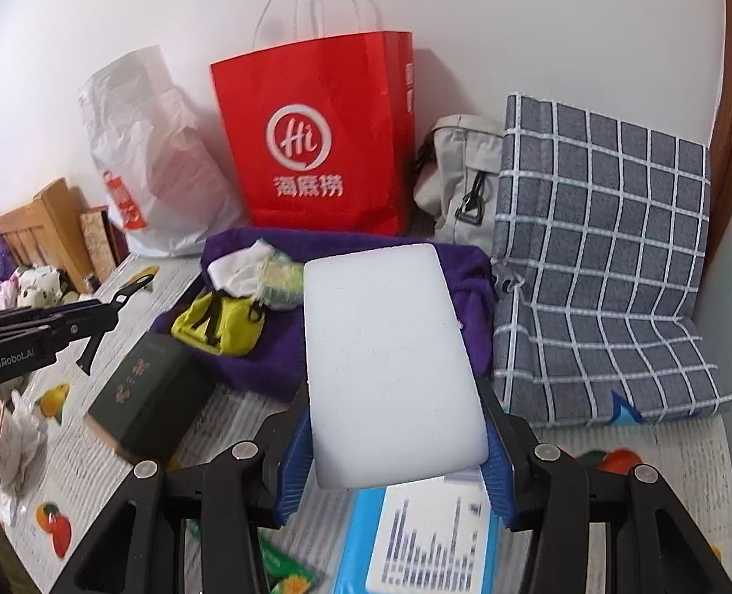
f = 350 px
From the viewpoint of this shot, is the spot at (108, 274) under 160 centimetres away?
Yep
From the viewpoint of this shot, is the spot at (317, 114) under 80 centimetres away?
Yep
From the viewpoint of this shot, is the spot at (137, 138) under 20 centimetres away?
Nope
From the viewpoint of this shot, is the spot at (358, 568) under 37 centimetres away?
Yep
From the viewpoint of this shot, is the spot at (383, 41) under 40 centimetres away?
Yep
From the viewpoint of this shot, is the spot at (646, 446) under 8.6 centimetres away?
Nope
